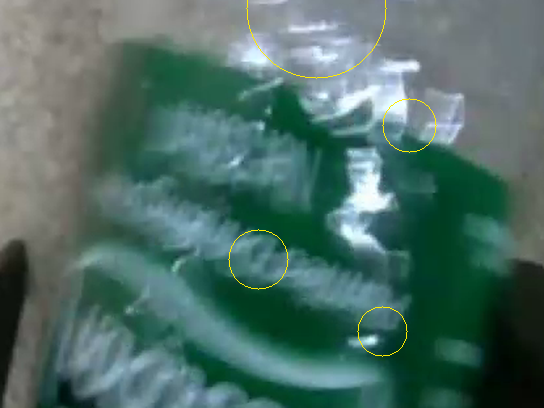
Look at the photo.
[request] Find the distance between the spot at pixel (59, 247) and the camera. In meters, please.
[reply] 0.126 m
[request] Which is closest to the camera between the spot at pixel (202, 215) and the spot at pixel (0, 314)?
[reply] the spot at pixel (202, 215)
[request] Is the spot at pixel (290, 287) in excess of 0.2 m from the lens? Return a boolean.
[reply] false
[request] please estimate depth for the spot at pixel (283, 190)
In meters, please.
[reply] 0.094 m
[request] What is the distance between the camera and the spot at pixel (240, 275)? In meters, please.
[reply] 0.094 m
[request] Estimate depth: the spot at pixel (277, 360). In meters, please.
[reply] 0.093 m
